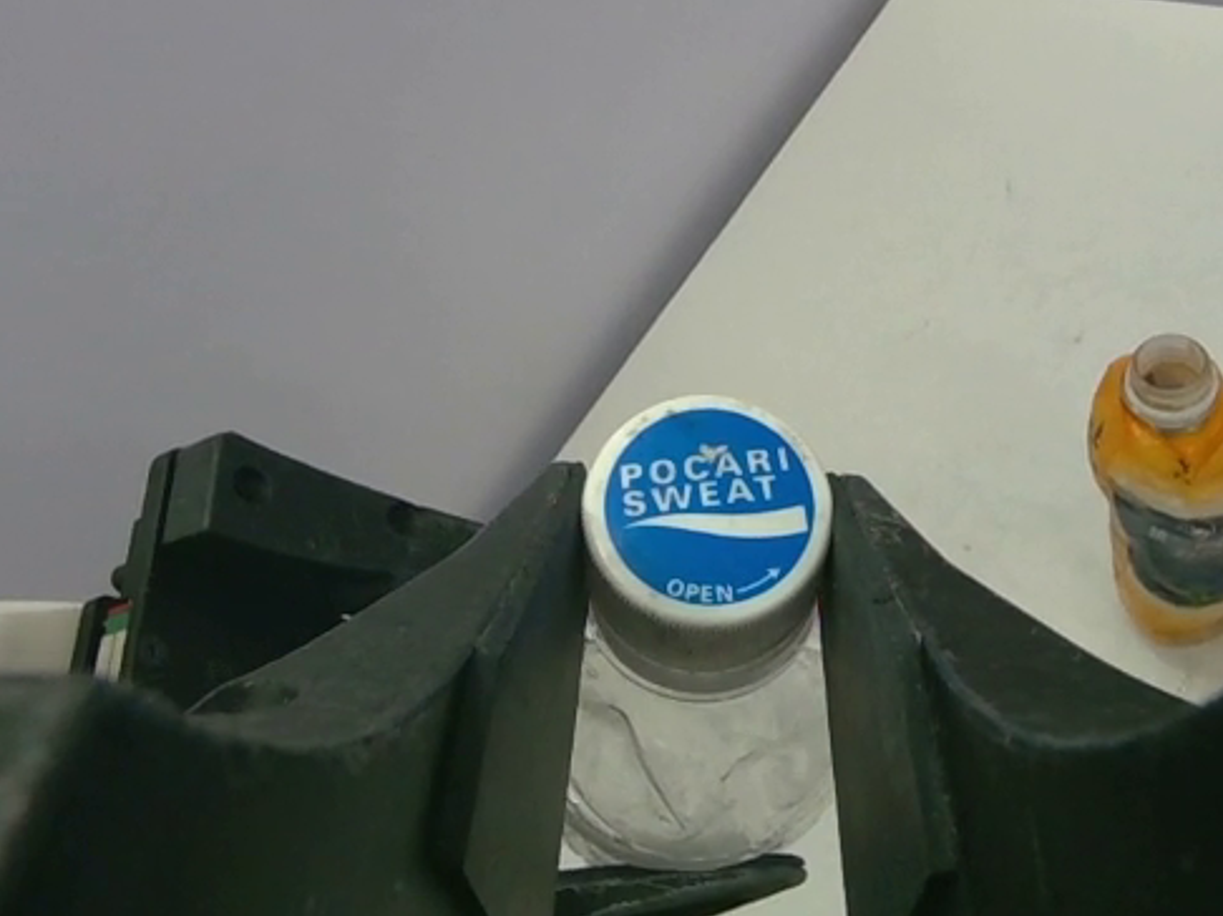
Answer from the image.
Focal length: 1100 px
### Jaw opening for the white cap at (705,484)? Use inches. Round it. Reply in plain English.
1 inch wide.

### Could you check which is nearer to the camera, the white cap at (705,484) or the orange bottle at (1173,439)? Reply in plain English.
the white cap

